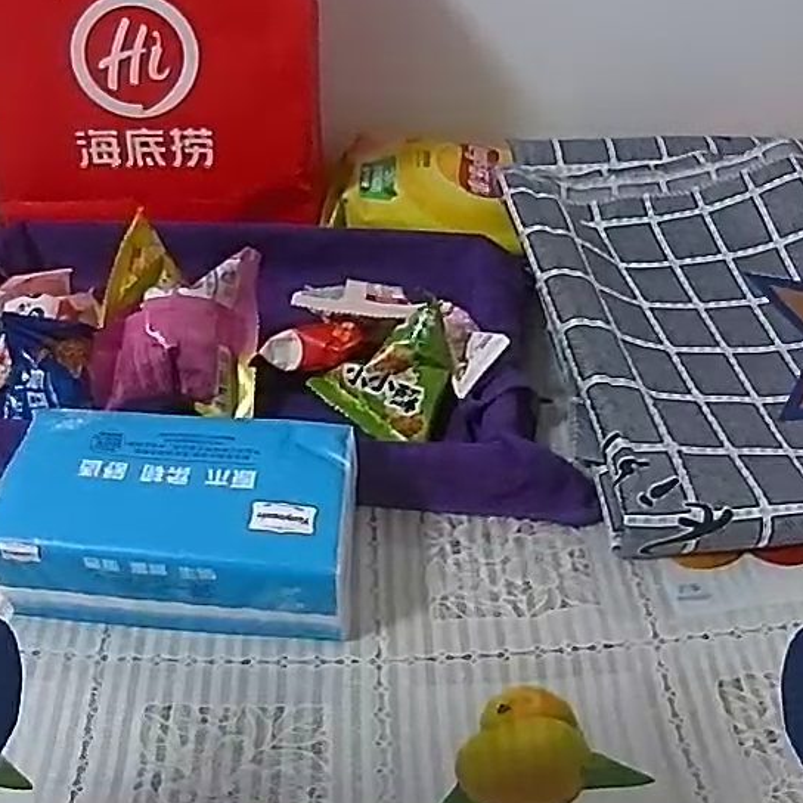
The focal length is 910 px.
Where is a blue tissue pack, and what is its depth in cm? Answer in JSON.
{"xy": [200, 524], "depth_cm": 35.6}
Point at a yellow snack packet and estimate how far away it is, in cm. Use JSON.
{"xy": [387, 183], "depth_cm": 61.9}
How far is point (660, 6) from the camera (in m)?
0.645
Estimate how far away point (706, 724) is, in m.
0.346
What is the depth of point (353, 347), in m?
0.476
